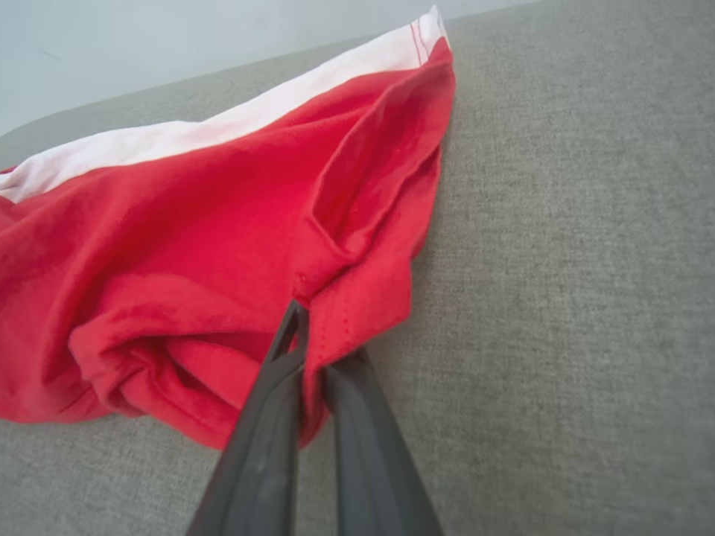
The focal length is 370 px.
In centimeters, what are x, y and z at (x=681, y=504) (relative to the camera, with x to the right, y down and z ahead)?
(6.1, 4.5, 7.1)

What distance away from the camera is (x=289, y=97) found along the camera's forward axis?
0.176 m

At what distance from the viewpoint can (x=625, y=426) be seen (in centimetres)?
7.8

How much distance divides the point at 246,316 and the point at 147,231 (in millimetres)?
55

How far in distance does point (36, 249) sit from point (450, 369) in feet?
0.524

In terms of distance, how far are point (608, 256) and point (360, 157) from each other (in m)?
0.080

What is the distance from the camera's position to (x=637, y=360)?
0.278ft

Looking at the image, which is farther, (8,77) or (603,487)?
(8,77)

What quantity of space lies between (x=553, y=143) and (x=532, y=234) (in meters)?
0.041

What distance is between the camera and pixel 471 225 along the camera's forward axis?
111 millimetres

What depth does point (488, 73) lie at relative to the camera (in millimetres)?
158

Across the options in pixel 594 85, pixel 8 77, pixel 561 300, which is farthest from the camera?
pixel 8 77

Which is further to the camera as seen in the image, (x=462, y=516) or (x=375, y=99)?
(x=375, y=99)

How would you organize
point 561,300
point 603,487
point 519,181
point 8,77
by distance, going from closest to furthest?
point 603,487 < point 561,300 < point 519,181 < point 8,77

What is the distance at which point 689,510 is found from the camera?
0.229 ft

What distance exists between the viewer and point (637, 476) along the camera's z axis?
2.91 inches

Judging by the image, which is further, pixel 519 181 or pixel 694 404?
pixel 519 181

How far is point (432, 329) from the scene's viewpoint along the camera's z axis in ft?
0.313

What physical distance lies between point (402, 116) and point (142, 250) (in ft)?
0.367

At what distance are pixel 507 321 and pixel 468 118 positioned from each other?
8.4 cm

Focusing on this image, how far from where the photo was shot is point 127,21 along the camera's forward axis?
36.5 cm

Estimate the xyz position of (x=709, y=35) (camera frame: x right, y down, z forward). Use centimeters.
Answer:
(14.5, -9.6, 15.2)

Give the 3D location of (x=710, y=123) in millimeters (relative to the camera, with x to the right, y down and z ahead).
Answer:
(114, -47, 121)
